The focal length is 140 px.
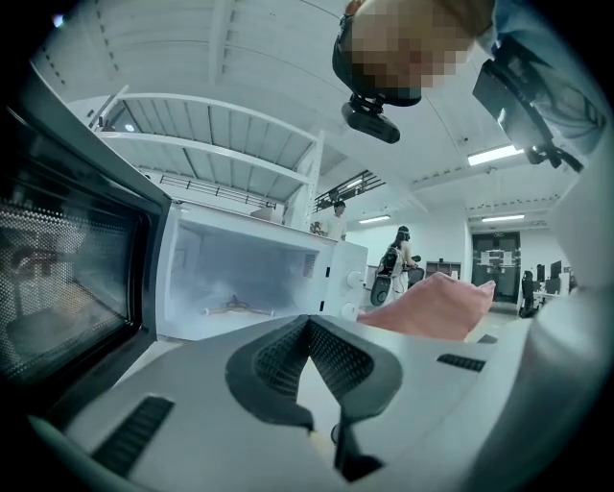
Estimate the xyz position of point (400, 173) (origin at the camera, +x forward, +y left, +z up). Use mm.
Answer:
(2482, -1897, 1478)

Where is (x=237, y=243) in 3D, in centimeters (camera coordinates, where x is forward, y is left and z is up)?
(45.8, 23.5, 0.7)

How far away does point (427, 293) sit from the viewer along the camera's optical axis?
35.7 centimetres

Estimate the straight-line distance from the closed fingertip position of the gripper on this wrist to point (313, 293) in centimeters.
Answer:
20.5

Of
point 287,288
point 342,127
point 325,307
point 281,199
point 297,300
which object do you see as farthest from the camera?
point 342,127

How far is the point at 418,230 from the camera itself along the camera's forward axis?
3435 mm

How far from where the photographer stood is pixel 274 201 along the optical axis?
149.4 cm

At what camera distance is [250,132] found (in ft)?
3.348

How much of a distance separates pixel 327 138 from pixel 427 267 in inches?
144.50

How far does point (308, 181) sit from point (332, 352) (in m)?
1.087

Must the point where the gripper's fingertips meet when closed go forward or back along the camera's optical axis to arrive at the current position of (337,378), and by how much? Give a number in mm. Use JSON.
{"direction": "back", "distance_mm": 41}

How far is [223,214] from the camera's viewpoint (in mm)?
222

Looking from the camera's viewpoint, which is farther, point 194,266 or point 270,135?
point 270,135

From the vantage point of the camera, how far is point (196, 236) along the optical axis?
0.348 metres

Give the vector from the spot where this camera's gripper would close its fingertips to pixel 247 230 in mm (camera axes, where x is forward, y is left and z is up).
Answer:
(133, 112, 81)

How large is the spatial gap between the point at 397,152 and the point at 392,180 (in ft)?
1.808

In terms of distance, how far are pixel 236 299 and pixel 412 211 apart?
4758 millimetres

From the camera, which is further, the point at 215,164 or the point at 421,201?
the point at 421,201

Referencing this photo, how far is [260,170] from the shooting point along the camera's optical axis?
3.176ft

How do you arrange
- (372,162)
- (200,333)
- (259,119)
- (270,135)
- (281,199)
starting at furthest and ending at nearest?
(372,162) > (281,199) > (270,135) > (259,119) > (200,333)

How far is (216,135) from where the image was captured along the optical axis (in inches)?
40.90

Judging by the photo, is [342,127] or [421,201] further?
[421,201]

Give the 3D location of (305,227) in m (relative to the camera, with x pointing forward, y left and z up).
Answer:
(1.003, 0.013, 0.130)

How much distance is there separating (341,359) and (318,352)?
2.4cm

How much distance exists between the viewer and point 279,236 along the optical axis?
0.886 ft

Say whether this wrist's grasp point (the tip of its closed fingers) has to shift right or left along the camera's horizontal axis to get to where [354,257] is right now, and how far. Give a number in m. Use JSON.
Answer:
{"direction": "right", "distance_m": 0.099}

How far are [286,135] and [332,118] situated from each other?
1237 millimetres
